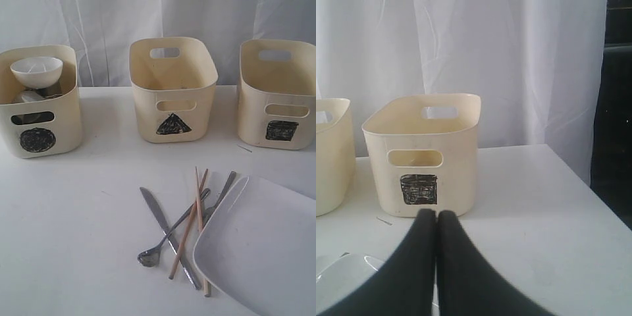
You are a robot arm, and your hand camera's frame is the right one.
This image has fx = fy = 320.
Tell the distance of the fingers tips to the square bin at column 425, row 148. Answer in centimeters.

around 34 cm

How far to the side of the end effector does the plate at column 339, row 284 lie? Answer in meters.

left: 0.12 m

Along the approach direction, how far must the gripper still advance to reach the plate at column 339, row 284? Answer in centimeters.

around 22 cm

